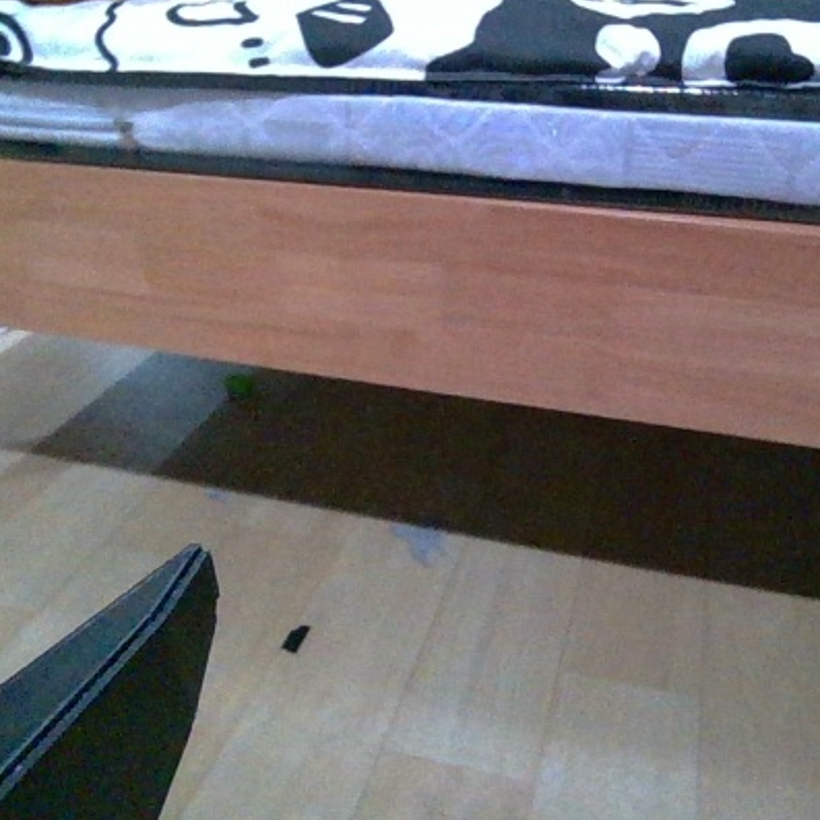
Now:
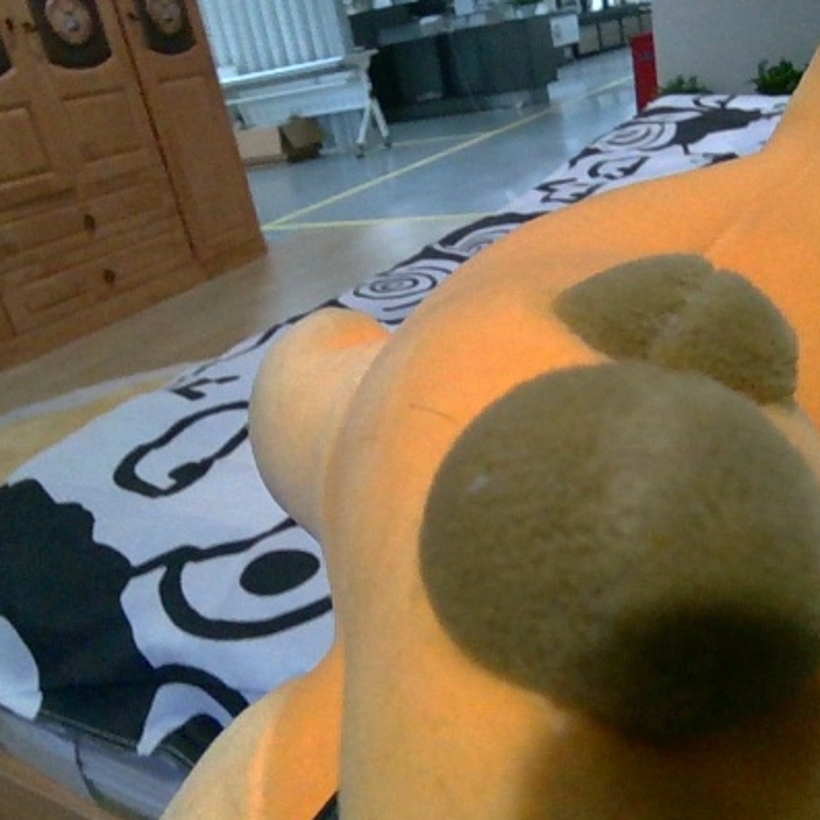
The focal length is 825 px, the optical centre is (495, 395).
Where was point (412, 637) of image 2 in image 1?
moved
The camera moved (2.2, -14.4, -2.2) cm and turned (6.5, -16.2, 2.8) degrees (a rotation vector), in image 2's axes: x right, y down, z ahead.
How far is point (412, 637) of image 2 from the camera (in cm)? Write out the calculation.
In image 1: it moved, so can't triangulate
Depth by eye ≈ 7.1 cm
